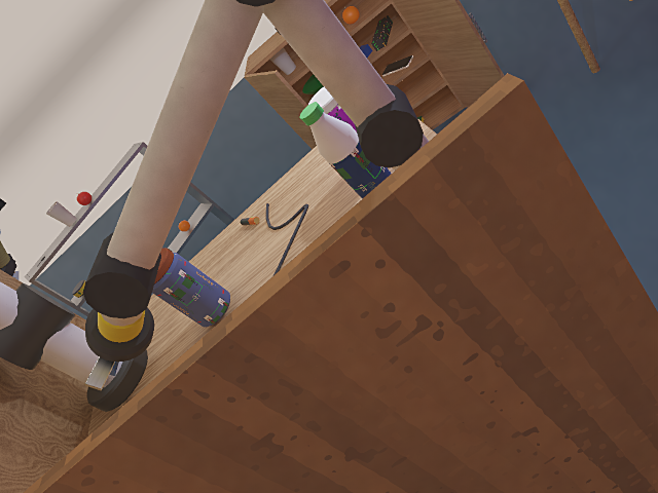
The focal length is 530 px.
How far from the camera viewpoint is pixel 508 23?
2465 mm

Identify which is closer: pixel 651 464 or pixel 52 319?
pixel 651 464

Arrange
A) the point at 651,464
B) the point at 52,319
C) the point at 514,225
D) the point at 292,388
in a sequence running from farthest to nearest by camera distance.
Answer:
the point at 52,319 > the point at 651,464 > the point at 292,388 > the point at 514,225

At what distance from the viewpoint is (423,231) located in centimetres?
37.3

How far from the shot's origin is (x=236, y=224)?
1.08 meters

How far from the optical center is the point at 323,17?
1.368ft

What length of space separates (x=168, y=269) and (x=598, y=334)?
60.6 centimetres

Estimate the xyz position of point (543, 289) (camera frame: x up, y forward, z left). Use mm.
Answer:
(-35, 430, -175)

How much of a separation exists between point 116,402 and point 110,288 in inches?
21.57

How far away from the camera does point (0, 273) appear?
1047 mm

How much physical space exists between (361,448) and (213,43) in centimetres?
36.7

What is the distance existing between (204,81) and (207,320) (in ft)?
1.77

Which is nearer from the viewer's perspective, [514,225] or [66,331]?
[514,225]

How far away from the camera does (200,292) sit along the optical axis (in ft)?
2.80

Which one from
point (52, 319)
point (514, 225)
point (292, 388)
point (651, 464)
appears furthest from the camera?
point (52, 319)

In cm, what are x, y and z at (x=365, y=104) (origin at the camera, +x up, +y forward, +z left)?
(12.4, 45.8, -3.2)

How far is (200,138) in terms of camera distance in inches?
17.20

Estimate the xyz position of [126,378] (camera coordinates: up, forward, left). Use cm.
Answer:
(-23.1, 92.2, 35.4)

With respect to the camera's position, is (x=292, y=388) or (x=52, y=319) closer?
(x=292, y=388)

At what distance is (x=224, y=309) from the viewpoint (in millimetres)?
881

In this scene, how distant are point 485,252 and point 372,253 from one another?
9.0cm

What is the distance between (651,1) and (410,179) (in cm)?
207.9

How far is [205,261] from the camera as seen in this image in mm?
1075
